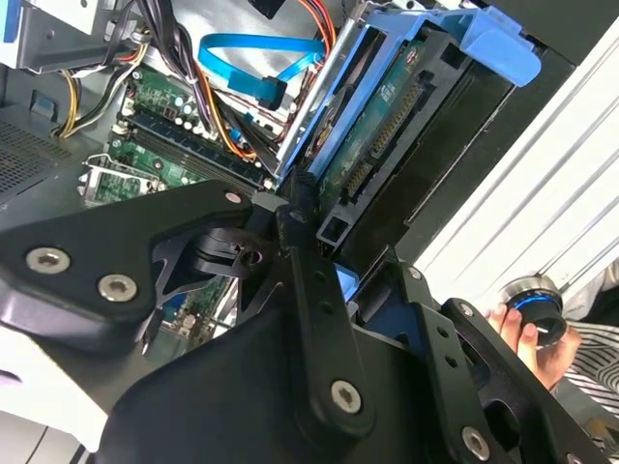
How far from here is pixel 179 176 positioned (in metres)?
0.388

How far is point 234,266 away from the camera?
0.346 feet

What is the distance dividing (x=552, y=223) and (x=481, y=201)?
85mm

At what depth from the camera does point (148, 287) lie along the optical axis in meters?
0.069

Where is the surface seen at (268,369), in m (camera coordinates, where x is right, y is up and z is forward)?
(-0.007, -0.025, 0.069)

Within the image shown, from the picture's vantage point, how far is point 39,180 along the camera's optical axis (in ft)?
0.990

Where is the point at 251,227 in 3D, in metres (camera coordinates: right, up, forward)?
(-0.016, 0.001, 0.112)

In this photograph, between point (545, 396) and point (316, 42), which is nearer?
point (545, 396)

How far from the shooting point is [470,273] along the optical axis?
448mm

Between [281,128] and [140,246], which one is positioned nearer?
[140,246]

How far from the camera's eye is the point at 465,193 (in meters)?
0.213

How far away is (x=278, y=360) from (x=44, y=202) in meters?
0.335

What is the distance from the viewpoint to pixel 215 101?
0.302 metres

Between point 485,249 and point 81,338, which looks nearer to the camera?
point 81,338

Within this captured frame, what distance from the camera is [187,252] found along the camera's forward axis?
99 mm

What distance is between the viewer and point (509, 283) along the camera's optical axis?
450 millimetres

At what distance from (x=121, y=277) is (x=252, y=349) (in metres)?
0.027

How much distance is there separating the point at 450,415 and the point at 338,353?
2.3 cm

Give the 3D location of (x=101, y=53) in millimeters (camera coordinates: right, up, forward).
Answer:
(-148, 127, 272)

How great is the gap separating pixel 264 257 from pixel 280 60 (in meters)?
0.288

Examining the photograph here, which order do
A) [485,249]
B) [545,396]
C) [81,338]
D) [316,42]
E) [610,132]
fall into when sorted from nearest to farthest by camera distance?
[81,338]
[545,396]
[316,42]
[610,132]
[485,249]

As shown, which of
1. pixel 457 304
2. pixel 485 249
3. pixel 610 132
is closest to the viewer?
pixel 457 304

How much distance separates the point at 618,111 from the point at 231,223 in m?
0.411
